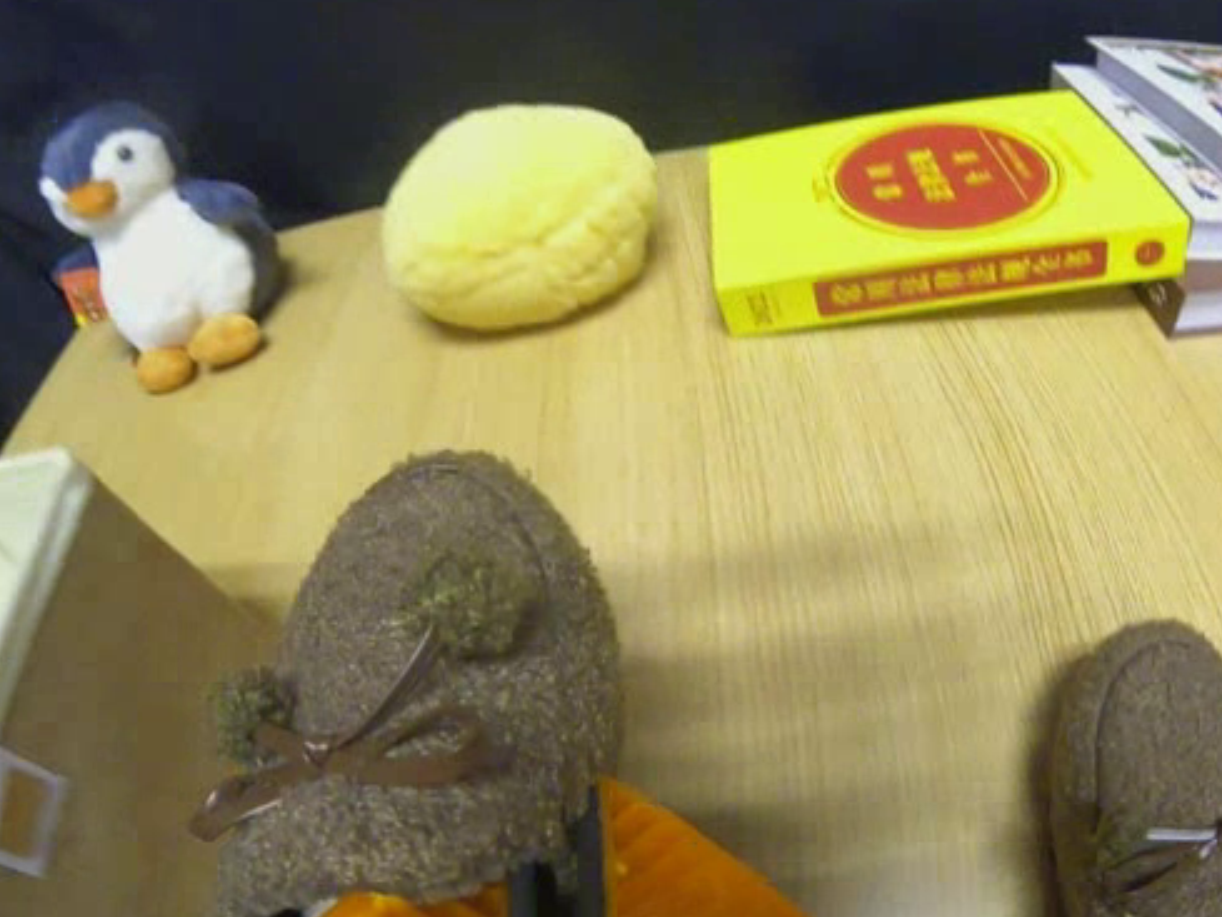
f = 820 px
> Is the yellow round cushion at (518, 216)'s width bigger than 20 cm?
No.
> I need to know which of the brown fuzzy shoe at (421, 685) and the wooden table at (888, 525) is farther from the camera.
The wooden table.
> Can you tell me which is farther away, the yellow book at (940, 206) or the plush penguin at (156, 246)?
The plush penguin.
